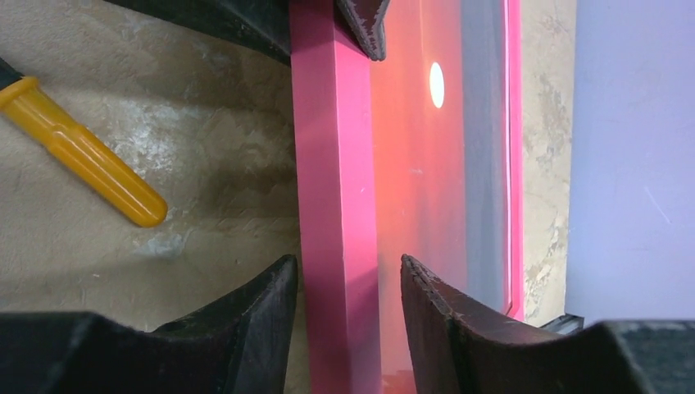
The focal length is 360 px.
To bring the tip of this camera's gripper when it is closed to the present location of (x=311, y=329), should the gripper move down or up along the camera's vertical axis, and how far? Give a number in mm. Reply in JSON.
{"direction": "down", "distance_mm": 18}

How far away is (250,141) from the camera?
0.203 m

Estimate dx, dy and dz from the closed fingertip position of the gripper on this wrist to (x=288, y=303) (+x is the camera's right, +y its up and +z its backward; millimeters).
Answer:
(-19, -7, 32)

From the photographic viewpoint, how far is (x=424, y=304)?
0.093 m

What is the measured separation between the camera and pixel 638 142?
1.737 ft

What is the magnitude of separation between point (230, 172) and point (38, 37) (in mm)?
95

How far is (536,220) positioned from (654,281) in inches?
8.97

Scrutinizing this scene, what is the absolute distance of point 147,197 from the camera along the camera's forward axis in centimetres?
15.7

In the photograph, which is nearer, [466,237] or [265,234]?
[265,234]

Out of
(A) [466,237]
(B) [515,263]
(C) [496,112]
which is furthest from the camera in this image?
(B) [515,263]

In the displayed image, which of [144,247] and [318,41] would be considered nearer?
[318,41]

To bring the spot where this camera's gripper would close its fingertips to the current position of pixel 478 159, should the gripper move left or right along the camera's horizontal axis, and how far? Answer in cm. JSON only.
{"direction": "right", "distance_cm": 11.6}

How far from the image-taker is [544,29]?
1.506 ft

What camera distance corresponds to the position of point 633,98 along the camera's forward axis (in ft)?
1.757

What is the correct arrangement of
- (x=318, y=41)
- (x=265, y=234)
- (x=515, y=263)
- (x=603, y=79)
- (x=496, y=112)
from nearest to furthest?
(x=318, y=41), (x=265, y=234), (x=496, y=112), (x=515, y=263), (x=603, y=79)

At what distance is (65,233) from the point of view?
0.150m

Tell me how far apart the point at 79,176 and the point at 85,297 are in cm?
5.4

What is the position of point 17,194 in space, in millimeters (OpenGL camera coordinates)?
(-134, 3, -140)

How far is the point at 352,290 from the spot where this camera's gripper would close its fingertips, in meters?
0.031

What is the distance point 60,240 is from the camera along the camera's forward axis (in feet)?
0.489

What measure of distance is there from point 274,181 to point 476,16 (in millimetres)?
240

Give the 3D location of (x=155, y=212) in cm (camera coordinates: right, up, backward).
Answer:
(-9.0, -0.5, -16.0)

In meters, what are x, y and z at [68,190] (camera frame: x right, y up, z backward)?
(-0.122, 0.005, -0.150)

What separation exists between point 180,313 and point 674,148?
64.4 centimetres

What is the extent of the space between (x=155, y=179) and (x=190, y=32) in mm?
77

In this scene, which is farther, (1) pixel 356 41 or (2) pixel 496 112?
(2) pixel 496 112

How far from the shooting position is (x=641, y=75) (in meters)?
0.529
